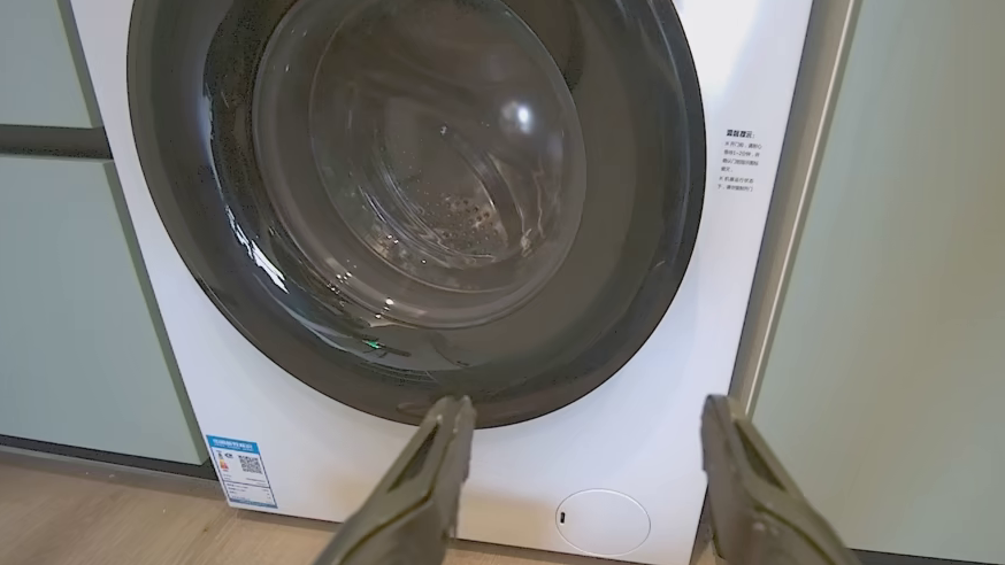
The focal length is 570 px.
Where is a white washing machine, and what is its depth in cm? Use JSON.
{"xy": [442, 101], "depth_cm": 49.1}
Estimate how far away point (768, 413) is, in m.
0.598
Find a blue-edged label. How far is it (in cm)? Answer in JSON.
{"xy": [232, 451], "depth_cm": 69.1}
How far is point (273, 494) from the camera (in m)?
0.719
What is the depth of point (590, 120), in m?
0.458
